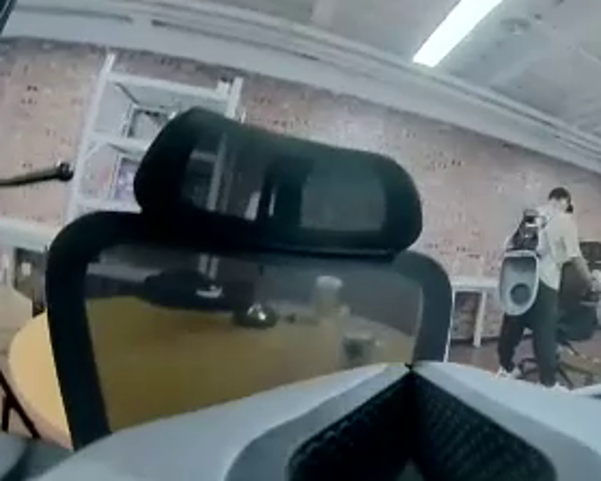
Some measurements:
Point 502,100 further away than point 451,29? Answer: Yes.
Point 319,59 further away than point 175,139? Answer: Yes.
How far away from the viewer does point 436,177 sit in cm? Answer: 305 cm, roughly.
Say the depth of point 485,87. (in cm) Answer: I'd say 260 cm.
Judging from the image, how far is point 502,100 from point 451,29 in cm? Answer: They're about 147 cm apart.
